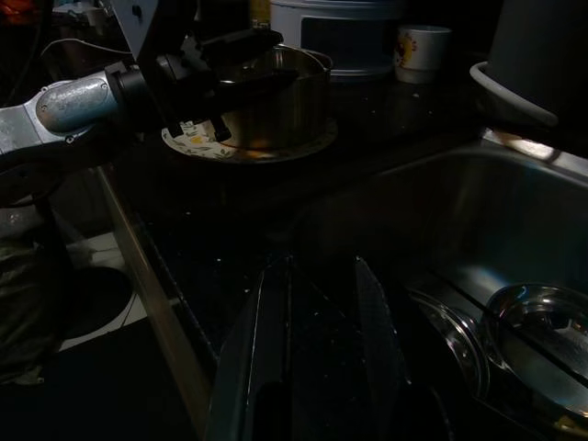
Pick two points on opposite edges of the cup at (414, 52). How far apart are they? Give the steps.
Real size ≈ 8.0 cm
Edges: (394, 49), (442, 57)
Size in pixels = √((442 - 394)² + (57 - 49)²) = 49 px
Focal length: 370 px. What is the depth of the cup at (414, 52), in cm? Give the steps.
Depth = focal length · real size / size in pixels = 370 · 8.0 / 49 = 60.4 cm
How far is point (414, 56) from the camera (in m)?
0.60
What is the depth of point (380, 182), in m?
0.42
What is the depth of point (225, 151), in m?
0.36
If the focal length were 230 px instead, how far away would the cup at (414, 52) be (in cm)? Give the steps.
Depth = focal length · real size / size in pixels = 230 · 8.0 / 49 = 37.6 cm
